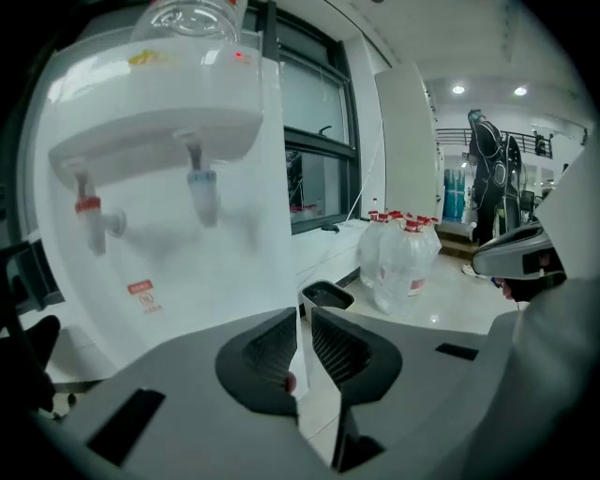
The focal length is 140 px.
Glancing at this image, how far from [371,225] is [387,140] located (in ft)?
2.621

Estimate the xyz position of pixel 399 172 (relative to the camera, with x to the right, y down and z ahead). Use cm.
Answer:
(80.9, -56.3, 96.4)

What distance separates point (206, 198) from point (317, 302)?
0.696m

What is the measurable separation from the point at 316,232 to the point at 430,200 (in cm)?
92.6

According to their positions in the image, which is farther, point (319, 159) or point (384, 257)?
point (319, 159)

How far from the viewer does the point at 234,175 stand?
0.484 ft

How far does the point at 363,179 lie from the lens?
1.229m

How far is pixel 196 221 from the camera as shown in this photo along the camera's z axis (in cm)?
13.5

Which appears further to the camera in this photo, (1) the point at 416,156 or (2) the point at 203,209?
(1) the point at 416,156

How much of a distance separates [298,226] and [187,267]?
2.935 ft

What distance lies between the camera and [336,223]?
121.6 cm

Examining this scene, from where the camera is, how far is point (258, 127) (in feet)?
0.412

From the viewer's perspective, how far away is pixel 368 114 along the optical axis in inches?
37.79

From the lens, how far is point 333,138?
1.043 metres

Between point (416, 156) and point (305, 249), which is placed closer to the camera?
point (305, 249)

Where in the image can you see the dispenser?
(170, 188)

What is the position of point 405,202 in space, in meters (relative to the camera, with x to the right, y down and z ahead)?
(0.858, -0.317, 0.997)

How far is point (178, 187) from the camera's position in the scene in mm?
116
